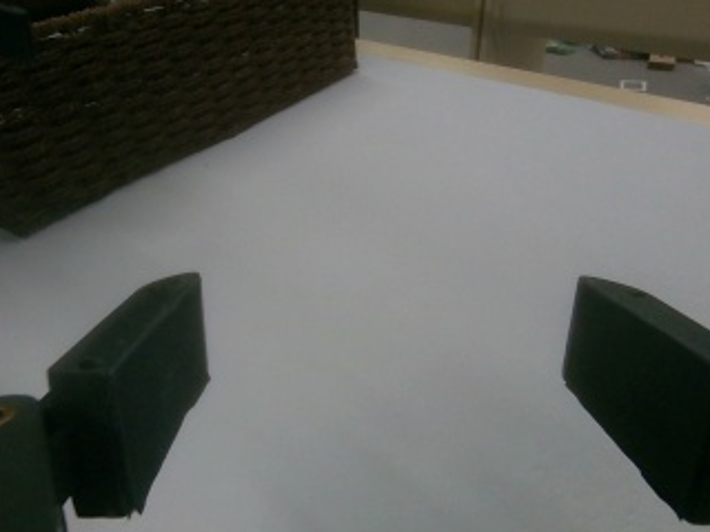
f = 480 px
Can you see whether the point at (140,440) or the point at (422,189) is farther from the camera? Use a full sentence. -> Of the point at (140,440) and the point at (422,189), the one with the larger depth is the point at (422,189).
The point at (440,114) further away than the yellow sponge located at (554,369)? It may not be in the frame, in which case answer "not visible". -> not visible
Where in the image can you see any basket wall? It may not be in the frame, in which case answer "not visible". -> (147,100)
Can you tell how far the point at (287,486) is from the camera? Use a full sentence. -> The distance from the camera to the point at (287,486) is 188 millimeters.
